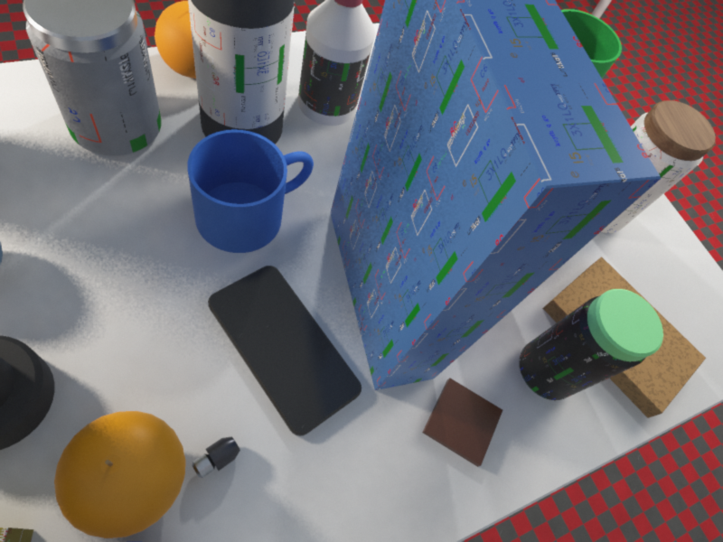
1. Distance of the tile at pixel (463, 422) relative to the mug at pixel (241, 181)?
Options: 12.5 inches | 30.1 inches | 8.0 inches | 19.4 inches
12.5 inches
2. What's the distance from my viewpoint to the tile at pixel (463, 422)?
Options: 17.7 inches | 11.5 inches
17.7 inches
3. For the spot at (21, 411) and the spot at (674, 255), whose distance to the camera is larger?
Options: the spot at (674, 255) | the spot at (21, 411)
the spot at (674, 255)
